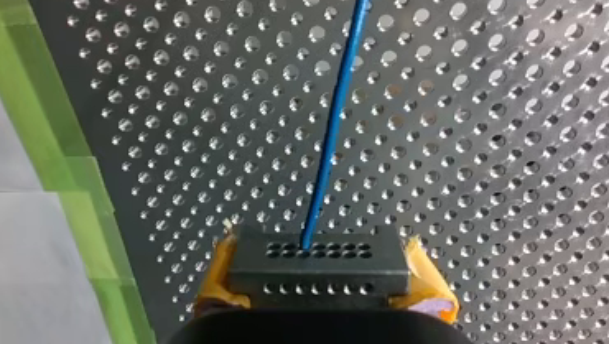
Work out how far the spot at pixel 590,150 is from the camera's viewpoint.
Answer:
Close to 11.8 inches.
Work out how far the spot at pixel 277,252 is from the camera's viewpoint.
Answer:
Close to 4.7 inches.
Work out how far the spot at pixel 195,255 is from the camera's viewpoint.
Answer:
Close to 15.1 inches.
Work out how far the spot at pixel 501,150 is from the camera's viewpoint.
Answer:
Close to 12.1 inches.
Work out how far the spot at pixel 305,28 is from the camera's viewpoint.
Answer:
Close to 11.6 inches.
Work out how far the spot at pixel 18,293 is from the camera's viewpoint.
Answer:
Close to 17.5 inches.
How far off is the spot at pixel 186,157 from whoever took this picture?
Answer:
That's 13.6 inches.
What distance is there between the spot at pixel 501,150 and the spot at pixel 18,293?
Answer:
They're about 16.5 inches apart.
